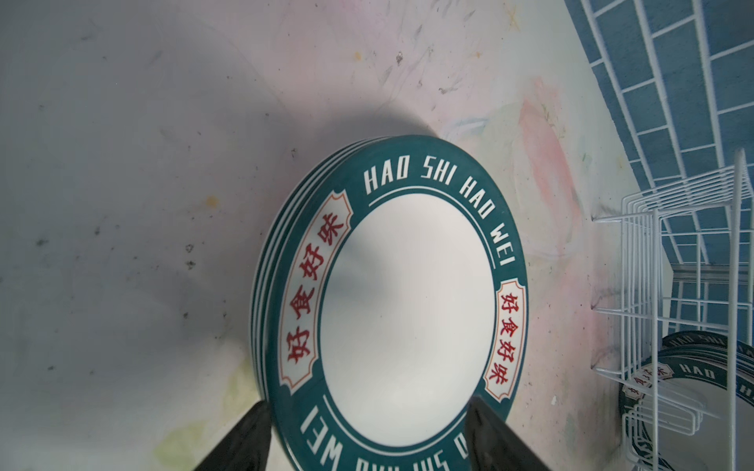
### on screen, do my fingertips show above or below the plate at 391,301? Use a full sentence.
The fingertips appear below the plate at 391,301 in the image.

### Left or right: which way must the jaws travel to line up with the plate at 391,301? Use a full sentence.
In this image, the plate at 391,301 sits on the gripper's right.

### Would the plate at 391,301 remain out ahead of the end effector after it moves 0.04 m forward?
yes

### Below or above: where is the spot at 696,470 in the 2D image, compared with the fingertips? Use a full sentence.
The spot at 696,470 appears below the fingertips in the 2D image.

